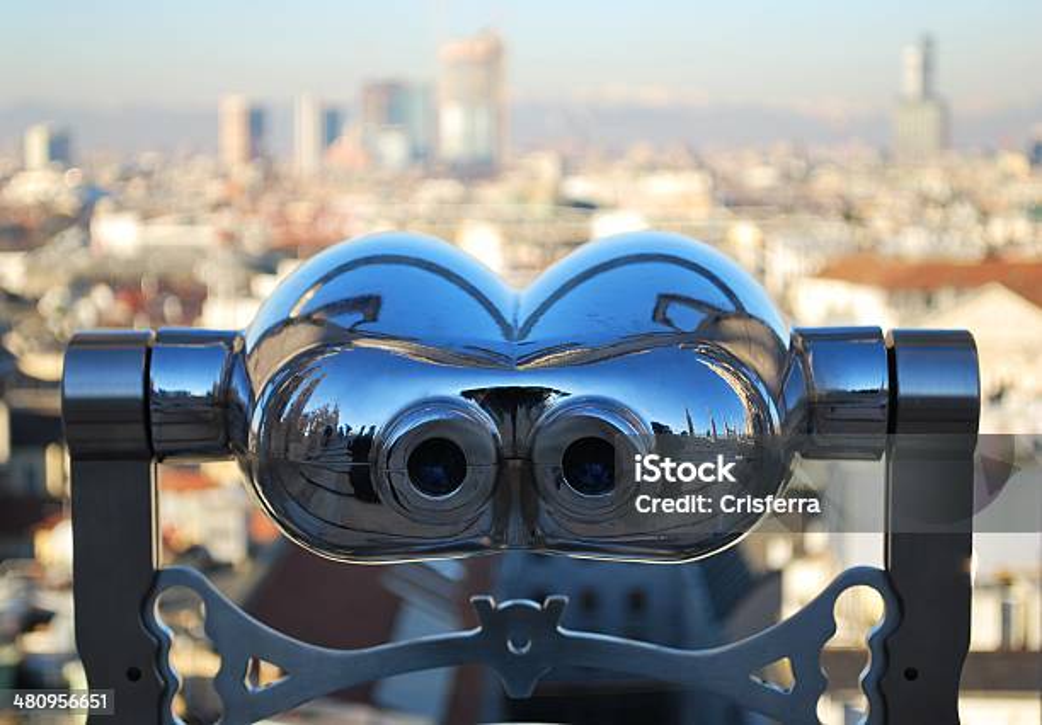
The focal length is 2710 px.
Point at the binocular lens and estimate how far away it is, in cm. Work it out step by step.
Position in the image: (589, 465)
Edge pixels: (581, 438), (598, 494)
Size in the image = √((598 − 581)² + (494 − 438)²) = 59 px
Physical size ≈ 2.5 cm
Distance from the camera = focal length × physical size ÷ size in the image = 2710 × 2.5 ÷ 59 = 114.8 cm
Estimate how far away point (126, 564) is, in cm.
121.2
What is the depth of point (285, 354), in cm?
116.8
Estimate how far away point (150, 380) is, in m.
1.202
